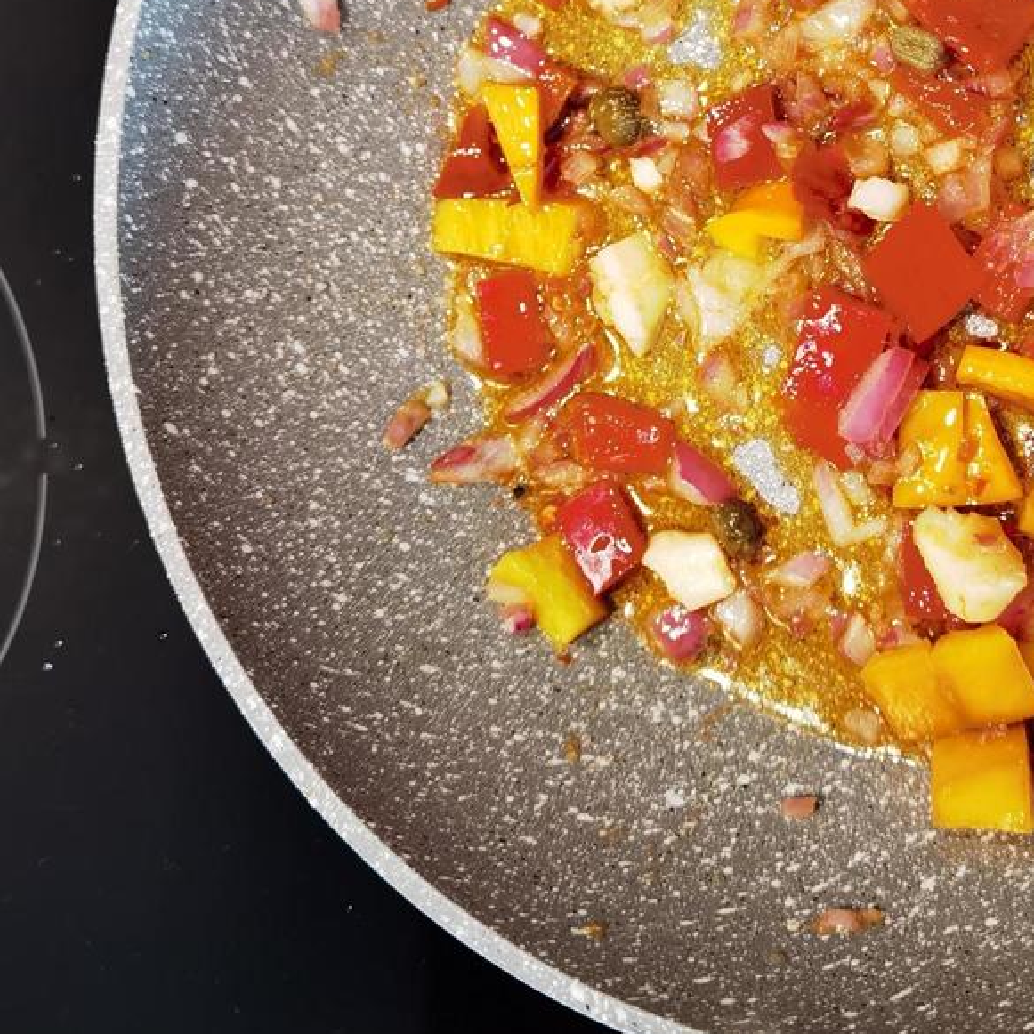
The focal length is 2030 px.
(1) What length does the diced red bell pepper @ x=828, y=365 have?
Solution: 2.4 centimeters
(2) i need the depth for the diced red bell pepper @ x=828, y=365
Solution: 30.4 centimeters
